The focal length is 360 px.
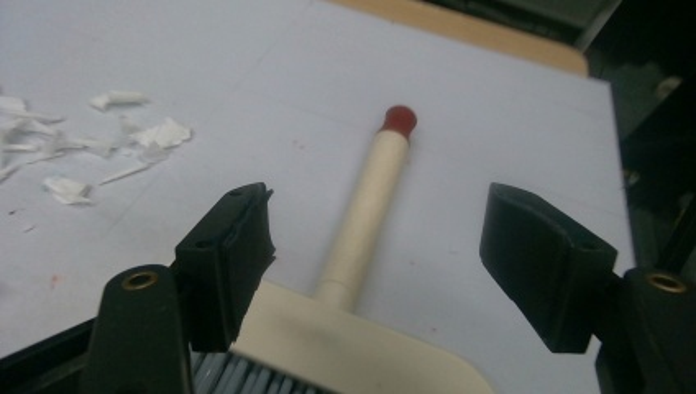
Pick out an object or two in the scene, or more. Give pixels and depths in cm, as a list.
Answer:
- handle (366,197): 20.9 cm

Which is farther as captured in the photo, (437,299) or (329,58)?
(329,58)

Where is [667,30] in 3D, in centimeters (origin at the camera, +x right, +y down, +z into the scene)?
(130.8, -68.0, 145.3)

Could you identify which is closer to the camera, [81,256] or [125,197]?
[81,256]

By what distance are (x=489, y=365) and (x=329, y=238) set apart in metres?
0.102

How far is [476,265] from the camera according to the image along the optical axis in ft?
0.665

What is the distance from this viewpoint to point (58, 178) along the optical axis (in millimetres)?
198

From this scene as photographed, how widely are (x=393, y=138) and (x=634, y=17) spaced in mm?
1814

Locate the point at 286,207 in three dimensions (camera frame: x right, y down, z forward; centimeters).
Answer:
(-3.5, 0.6, 20.7)

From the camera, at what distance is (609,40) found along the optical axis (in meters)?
1.526

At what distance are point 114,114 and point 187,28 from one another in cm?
10.7

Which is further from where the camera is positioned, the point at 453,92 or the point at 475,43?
the point at 475,43

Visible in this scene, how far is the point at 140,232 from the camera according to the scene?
18.6 cm

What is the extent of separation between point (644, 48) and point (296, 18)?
1.843m

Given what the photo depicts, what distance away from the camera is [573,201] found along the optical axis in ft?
0.783

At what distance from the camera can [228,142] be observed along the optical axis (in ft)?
0.750

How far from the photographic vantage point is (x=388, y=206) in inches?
8.39

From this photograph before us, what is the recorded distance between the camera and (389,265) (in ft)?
0.640
